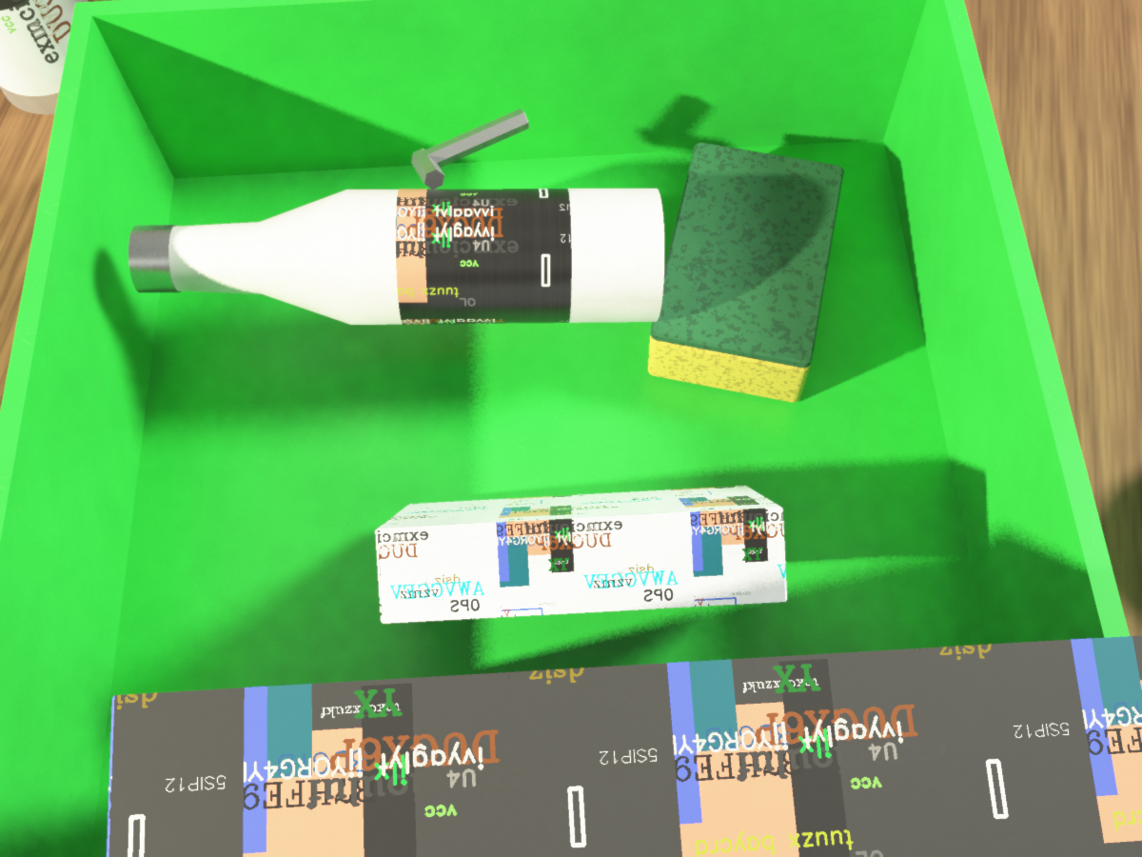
the bottle @ [429, 256] to the sponge @ [746, 272] straight line:
15.2 cm
the hex key @ [465, 146] z-depth:
54.5 cm
the bottle @ [429, 256] camera range:
51.7 cm
the sponge @ [746, 272] observed depth:
56.9 cm
the spot at pixel [714, 670] distance from viewpoint:
32.4 cm
measured depth of the spot at pixel [602, 648]:
53.2 cm
the box @ [580, 554] distance to camera:
45.6 cm
